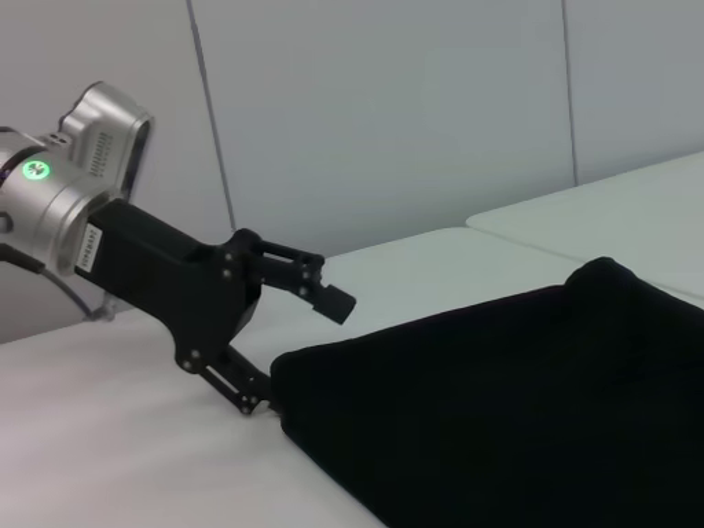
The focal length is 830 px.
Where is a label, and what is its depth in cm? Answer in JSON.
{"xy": [90, 245], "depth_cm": 47.7}
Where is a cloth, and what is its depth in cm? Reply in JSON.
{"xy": [591, 410], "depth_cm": 44.0}
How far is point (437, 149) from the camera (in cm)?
90.4
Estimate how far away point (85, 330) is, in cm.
68.3
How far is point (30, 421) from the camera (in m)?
0.531
